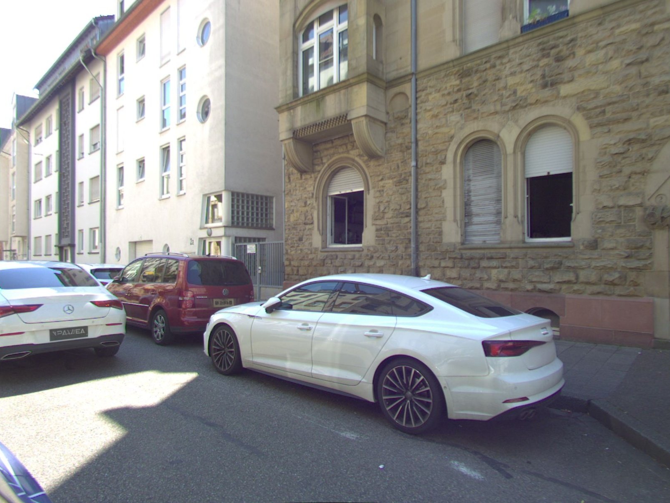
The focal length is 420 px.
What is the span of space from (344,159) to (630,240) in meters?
6.38

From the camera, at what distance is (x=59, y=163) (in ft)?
95.0

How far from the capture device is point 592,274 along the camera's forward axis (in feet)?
22.2

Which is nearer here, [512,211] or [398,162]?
[512,211]

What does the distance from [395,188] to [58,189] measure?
27.8m

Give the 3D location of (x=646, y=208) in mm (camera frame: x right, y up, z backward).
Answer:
(4741, 637, -6363)

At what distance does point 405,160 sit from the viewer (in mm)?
9346

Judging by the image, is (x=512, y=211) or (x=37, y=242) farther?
(x=37, y=242)

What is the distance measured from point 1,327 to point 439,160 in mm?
7638

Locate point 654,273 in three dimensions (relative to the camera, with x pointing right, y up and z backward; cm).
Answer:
(482, -33, -631)

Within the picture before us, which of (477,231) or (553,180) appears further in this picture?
(553,180)

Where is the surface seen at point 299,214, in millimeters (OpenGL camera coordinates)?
(-989, 1004, -11736)

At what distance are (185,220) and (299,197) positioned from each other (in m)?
6.45

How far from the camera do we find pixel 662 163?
20.5ft

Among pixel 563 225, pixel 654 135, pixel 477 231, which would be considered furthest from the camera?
pixel 563 225

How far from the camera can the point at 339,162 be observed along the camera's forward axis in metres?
10.7

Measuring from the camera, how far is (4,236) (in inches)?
1694

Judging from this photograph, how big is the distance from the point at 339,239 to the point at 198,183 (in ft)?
20.1

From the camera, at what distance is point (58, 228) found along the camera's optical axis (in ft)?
89.8

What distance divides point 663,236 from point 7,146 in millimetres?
49352

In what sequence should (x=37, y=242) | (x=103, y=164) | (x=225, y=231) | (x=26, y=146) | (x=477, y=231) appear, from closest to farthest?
(x=477, y=231)
(x=225, y=231)
(x=103, y=164)
(x=37, y=242)
(x=26, y=146)

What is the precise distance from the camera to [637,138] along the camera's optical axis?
6400 mm

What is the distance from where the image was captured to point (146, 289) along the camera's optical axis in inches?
311
